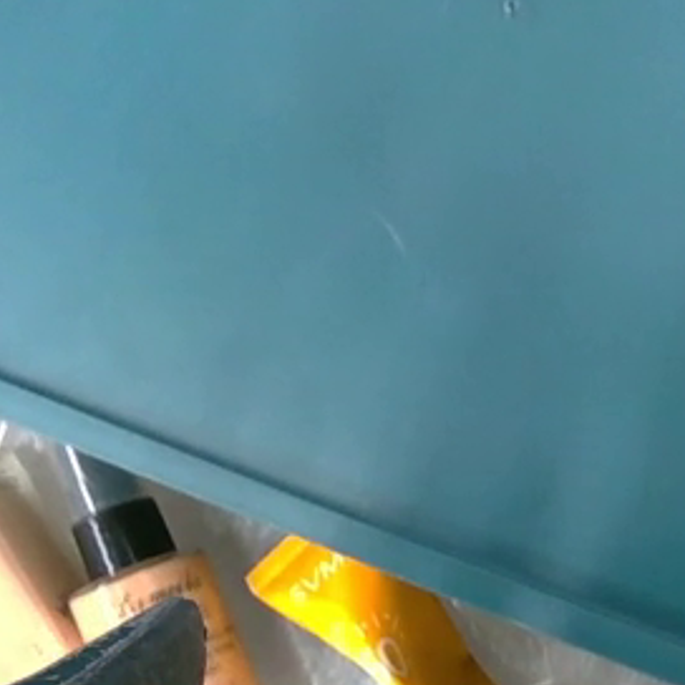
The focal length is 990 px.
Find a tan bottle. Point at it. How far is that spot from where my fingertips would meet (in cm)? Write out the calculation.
Where the fingertips would meet: at (456, 618), depth ≈ 14.9 cm
Tan bottle: at (137, 565), depth ≈ 25.3 cm
Ahead = object depth - fingertip depth = 25.3 - 14.9 = 10.4 cm
Right of the fingertips ≈ -8.4 cm
Down from the fingertips ≈ 0.1 cm
Distance = √(ahead² + right² + down²) = √(10.4² + (-8.4)² + 0.1²) = 13.4 cm
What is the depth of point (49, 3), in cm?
20.9
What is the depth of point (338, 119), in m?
0.201
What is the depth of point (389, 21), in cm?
19.9
